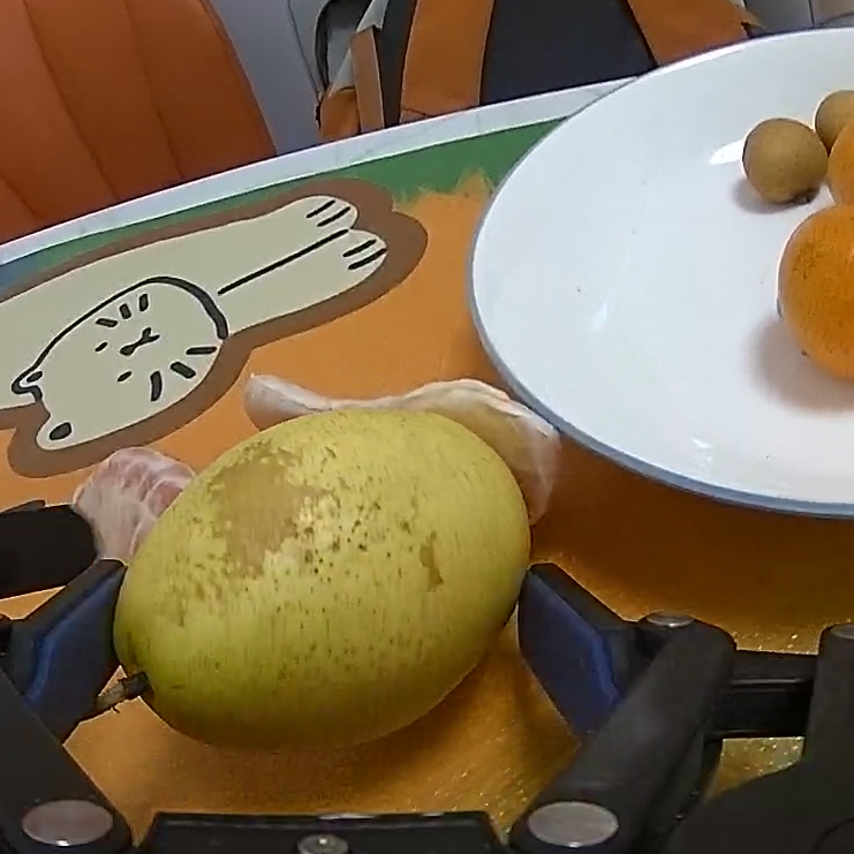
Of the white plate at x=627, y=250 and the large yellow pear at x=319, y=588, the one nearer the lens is the large yellow pear.
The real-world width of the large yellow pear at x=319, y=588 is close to 7 centimeters.
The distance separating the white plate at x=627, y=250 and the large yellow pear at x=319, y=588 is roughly 17 centimeters.
